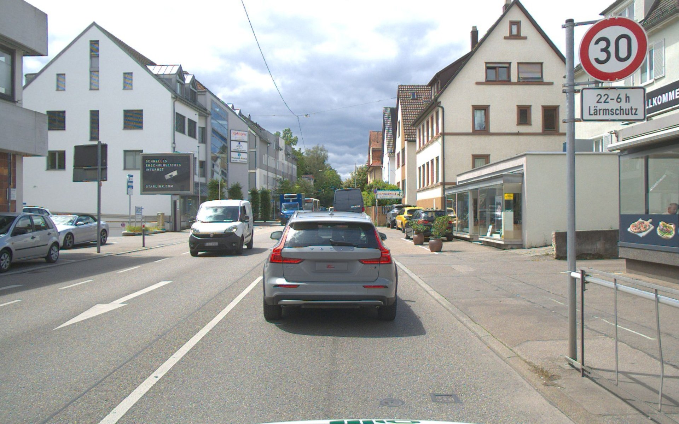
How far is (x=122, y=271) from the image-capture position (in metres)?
14.5

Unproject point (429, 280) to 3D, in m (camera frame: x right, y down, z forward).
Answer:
(1.84, 1.50, 12.39)

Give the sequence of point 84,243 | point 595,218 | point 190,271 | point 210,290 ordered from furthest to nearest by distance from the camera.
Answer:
1. point 84,243
2. point 595,218
3. point 190,271
4. point 210,290

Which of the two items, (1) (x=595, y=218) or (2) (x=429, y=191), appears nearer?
(1) (x=595, y=218)

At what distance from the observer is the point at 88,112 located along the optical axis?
48040 mm

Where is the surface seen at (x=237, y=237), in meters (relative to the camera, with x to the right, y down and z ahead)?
(-3.67, 0.94, 19.42)

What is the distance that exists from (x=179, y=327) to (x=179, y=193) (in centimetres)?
3491

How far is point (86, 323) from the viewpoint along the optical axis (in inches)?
302

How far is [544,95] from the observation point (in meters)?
34.7

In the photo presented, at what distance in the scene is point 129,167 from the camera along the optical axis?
47991mm

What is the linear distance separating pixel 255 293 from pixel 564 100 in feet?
97.1

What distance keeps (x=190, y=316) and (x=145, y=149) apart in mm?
42503

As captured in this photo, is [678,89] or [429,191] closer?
[678,89]

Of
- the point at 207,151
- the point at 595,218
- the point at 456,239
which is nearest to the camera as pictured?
the point at 595,218

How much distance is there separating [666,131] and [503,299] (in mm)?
4446

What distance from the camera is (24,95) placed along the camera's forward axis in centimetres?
2122

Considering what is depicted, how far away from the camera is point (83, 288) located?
1151 centimetres

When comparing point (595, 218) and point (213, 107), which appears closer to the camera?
point (595, 218)

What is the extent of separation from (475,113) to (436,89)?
5901mm

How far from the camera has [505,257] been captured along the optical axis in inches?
664

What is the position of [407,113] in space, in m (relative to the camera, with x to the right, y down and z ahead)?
(5.78, -8.32, 52.61)

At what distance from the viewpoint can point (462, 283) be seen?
11759 mm

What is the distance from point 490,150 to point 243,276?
80.9ft
